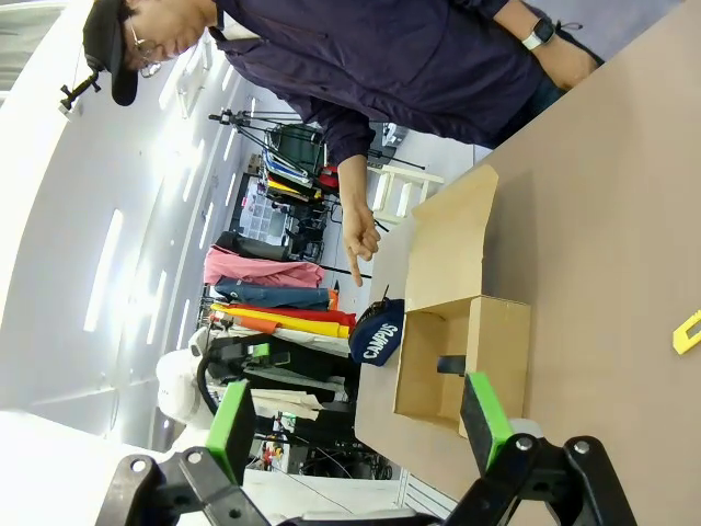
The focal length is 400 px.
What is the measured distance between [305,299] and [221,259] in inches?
21.36

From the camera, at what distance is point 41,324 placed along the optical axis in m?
2.045

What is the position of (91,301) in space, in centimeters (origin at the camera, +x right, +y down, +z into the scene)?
(-220.6, 26.4, 287.5)

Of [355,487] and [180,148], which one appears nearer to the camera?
[355,487]

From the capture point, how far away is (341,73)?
633 mm

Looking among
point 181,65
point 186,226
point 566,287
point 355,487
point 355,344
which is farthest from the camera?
point 186,226

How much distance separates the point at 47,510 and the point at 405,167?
12.040 feet

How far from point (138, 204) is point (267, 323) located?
2.602 metres

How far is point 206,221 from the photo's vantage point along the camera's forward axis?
17.399ft

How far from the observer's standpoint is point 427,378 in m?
0.685

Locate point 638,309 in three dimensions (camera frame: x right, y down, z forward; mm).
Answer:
(288, 39, 325)

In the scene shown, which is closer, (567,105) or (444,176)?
(567,105)

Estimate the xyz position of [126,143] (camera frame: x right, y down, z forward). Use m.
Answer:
(-1.954, -1.111, 2.956)

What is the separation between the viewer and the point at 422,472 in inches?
26.45

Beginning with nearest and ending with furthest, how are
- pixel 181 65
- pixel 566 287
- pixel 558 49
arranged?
pixel 566 287
pixel 558 49
pixel 181 65

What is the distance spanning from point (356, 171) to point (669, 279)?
2.022 ft

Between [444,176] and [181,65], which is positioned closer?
[444,176]

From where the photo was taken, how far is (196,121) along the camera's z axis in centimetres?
495.6

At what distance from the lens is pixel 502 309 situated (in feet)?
1.586

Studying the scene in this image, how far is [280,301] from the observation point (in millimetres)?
2092

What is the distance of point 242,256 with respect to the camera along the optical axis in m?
2.272

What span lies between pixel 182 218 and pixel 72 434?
13.150 ft

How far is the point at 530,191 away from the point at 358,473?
333.5 centimetres
